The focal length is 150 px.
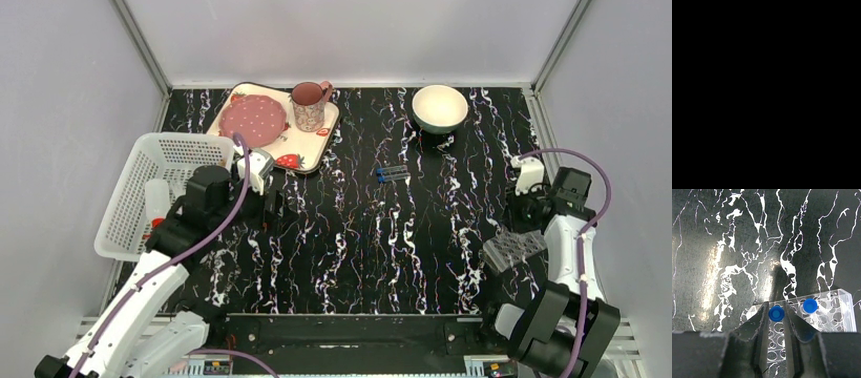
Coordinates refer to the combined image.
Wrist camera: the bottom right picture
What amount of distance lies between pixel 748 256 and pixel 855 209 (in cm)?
15.7

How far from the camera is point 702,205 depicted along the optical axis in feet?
0.72

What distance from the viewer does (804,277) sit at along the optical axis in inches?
8.54

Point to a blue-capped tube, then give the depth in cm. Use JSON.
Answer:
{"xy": [776, 314], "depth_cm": 12.6}

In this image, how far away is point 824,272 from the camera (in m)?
0.21

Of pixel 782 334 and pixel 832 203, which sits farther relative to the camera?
pixel 782 334

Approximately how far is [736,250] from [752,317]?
0.14 metres

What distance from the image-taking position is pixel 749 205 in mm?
211

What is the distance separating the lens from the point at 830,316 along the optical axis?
0.21 meters

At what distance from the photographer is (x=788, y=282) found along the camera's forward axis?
0.22m

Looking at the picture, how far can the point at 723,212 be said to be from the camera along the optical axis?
217 millimetres

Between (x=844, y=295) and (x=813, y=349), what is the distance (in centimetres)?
20.3

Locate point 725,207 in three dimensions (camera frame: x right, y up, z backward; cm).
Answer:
(-5.6, 10.5, -21.6)

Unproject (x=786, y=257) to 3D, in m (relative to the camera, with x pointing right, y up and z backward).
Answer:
(0.028, 0.037, -0.216)

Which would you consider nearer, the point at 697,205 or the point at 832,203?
the point at 832,203

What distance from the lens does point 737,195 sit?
212 millimetres

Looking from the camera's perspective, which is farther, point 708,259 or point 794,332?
point 708,259

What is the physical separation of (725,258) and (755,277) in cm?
5.0
